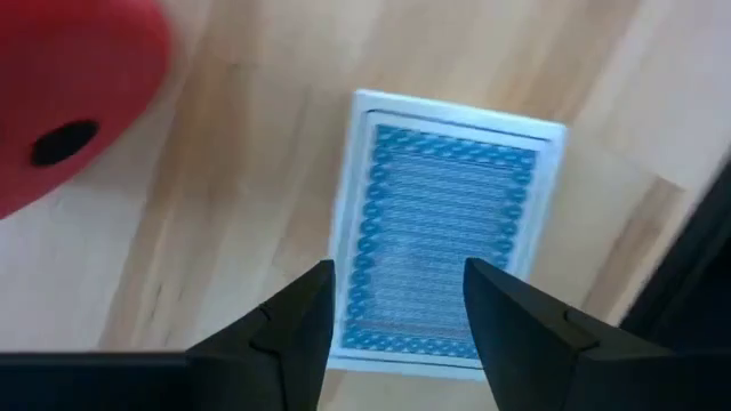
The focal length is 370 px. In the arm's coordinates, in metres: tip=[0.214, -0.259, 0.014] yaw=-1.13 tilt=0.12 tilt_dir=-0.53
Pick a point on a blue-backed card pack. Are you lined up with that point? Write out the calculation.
Blue-backed card pack: at (450, 164)
Where the gripper would land: (395, 257)
Offset right in the picture ≈ 0.018 m
Offset up in the picture ≈ 0.030 m
Picture right, in the arm's axes = (cos(yaw), sin(yaw)) = (cos(-1.13), sin(-1.13)) = (0.427, -0.904)
Picture up, in the arm's axes = (-sin(yaw), cos(yaw)) = (0.904, 0.427)
Move = offset right × picture right + offset up × picture up = 0.018 × (0.427, -0.904) + 0.030 × (0.904, 0.427) = (0.035, -0.003) m
Target = tip + move = (0.214, -0.259) + (0.035, -0.003) = (0.249, -0.262) m
Length of the move = √(0.035² + (-0.003)²) = 0.035 m
Lined up (within 0.02 m)? 0.035 ≥ 0.02, so no
